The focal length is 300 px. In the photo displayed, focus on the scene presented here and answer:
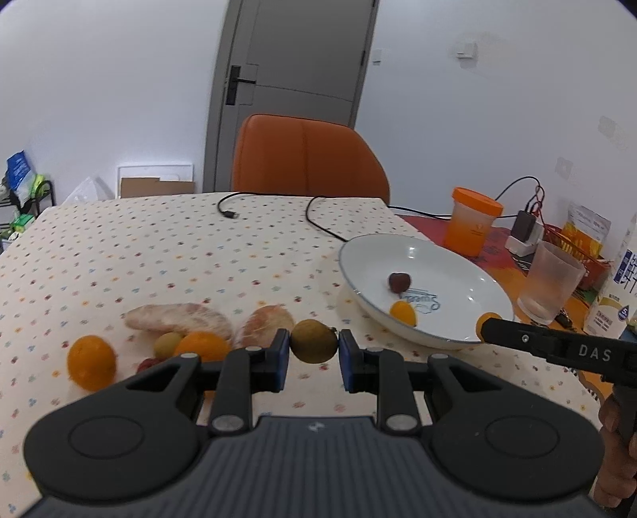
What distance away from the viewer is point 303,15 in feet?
4.08

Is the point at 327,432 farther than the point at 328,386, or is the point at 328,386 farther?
the point at 328,386

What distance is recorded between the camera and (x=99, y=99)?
109.9cm

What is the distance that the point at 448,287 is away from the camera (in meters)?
0.35

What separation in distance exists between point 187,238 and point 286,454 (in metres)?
0.36

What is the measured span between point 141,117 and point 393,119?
1355 millimetres

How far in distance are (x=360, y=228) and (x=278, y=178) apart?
269 millimetres

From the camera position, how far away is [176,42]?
111.1cm

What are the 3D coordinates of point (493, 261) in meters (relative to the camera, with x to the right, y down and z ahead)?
(0.340, -0.008, 0.499)

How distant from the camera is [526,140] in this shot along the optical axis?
70.9cm

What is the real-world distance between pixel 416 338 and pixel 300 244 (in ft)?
0.71

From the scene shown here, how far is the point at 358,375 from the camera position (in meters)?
0.10

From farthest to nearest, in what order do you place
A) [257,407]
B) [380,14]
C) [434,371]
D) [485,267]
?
[380,14] > [485,267] > [257,407] > [434,371]

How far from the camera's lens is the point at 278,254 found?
0.36 m

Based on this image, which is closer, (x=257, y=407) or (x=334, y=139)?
(x=257, y=407)

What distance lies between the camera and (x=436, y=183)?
115.1 cm

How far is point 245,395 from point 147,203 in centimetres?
47.4

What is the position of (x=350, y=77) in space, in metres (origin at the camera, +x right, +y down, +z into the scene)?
(0.207, -1.152, 1.540)

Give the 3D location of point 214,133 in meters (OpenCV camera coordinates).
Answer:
(-0.568, -0.738, 1.461)

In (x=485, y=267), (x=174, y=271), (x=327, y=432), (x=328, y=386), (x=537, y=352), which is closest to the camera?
(x=327, y=432)

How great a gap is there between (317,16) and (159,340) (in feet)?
6.08

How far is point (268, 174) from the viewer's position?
2.044ft

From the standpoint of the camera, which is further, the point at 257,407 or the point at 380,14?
the point at 380,14
